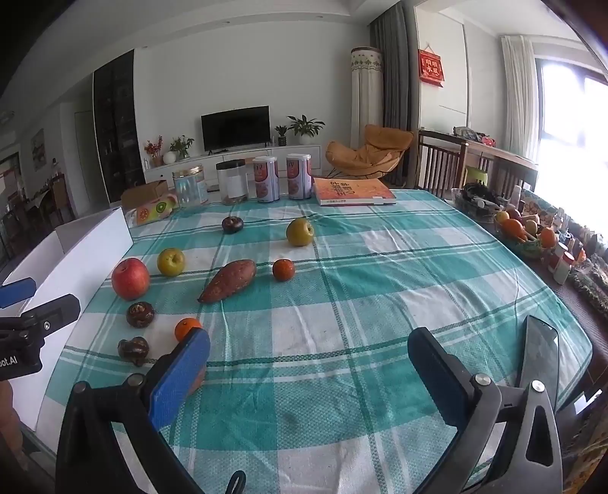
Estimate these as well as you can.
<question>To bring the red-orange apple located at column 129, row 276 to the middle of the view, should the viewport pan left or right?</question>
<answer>left</answer>
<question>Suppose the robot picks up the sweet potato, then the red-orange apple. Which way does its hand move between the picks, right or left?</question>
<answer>left</answer>
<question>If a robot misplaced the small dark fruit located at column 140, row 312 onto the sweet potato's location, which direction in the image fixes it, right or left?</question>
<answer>left</answer>
